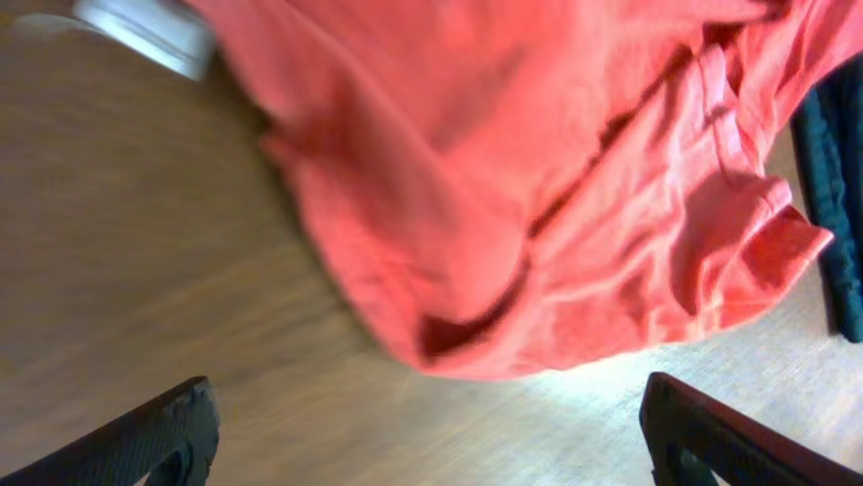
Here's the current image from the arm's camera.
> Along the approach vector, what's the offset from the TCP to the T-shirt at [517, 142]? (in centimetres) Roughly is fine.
Approximately 14 cm.
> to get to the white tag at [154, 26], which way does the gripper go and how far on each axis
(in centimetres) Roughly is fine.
10 cm to the left, 7 cm up and 10 cm forward, relative to the hand.
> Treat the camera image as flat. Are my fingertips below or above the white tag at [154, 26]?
The fingertips appear below the white tag at [154, 26] in the camera image.
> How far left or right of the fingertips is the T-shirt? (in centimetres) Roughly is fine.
Approximately 4 cm to the right.
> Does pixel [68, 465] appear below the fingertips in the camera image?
Yes.
